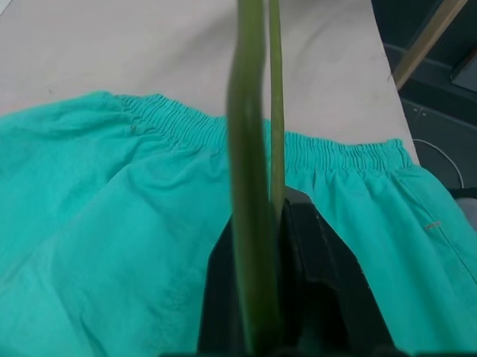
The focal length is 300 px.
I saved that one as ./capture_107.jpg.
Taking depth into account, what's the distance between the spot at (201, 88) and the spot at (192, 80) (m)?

0.011 metres

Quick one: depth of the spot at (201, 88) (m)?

0.257 metres

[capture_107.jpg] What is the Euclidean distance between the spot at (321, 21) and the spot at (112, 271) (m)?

0.322 metres

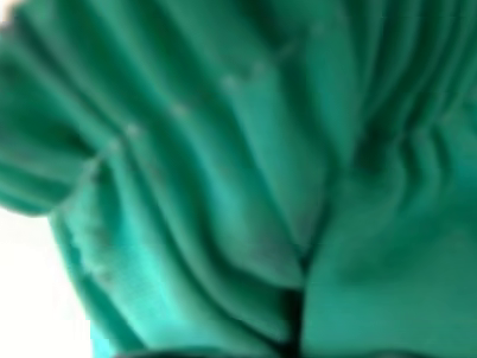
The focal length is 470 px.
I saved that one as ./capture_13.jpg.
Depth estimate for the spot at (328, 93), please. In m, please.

0.067 metres

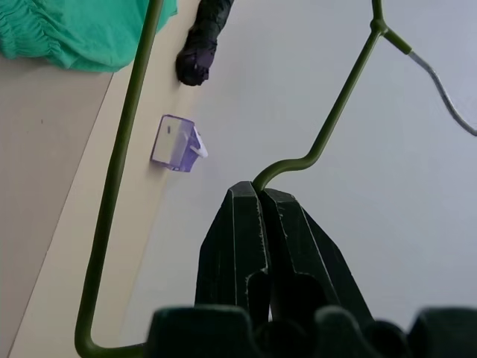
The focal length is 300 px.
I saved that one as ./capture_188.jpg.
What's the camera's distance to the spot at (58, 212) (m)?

0.297 metres

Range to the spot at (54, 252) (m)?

0.307 metres

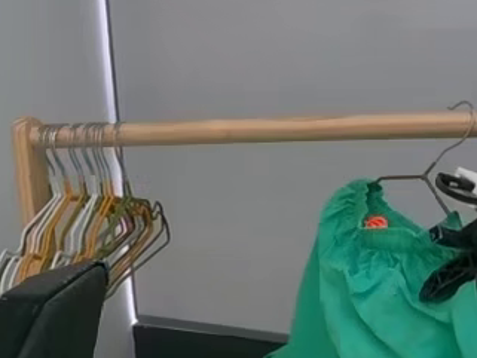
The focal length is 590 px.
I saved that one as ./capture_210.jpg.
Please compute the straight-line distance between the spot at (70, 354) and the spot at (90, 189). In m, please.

0.631 metres

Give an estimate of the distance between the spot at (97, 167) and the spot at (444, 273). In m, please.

0.399 metres

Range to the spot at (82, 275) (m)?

0.094 metres

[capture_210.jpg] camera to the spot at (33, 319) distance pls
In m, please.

0.074 metres

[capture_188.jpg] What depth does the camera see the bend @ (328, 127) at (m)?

0.108 metres

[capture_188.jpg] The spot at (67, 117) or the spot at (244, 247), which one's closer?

the spot at (244, 247)

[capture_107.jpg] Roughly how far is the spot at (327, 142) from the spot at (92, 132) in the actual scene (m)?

0.159 metres

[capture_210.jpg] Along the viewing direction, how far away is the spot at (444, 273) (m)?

0.525 metres

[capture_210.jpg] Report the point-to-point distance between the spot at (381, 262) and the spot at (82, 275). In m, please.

0.534 metres

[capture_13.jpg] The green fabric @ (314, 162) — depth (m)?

0.069 metres

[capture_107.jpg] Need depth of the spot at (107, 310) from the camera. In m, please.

0.149 metres

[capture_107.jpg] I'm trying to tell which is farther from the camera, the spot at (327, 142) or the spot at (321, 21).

the spot at (321, 21)

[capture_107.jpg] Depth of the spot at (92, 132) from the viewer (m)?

0.192 metres

